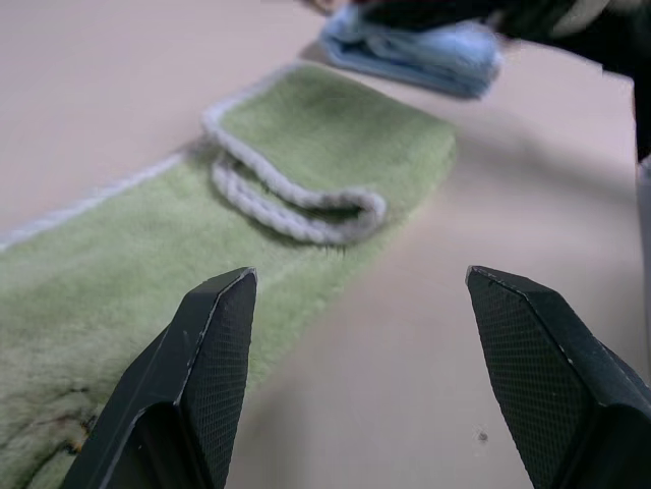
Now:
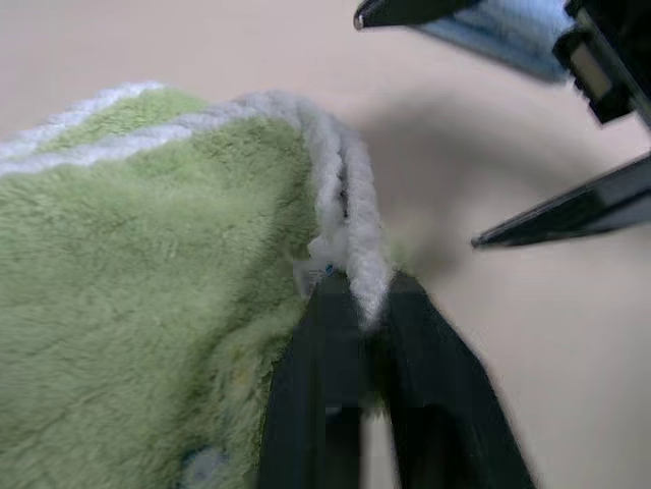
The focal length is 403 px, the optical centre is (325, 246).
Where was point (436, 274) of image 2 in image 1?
[371, 247]
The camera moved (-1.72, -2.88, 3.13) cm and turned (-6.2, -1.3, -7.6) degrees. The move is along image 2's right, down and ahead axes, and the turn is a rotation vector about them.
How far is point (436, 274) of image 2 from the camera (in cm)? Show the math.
In image 1: (371, 247)
Lens distortion: small
With the camera's turn undone = (371, 247) rotated by (6.2, 1.3, 7.6) degrees = (383, 210)
Disparity in y = 210 - 274 = -64 px
Pixels from centre = 210 - 246 = -36 px
Depth = (focal length × move down - pixels from centre × move ahead) / disparity = (403 × (-2.88) - (-36) × 3.13) / (-64) = (-1160.64 - (-112.68)) / (-64) = -1047.96 / (-64) = 16.4 cm
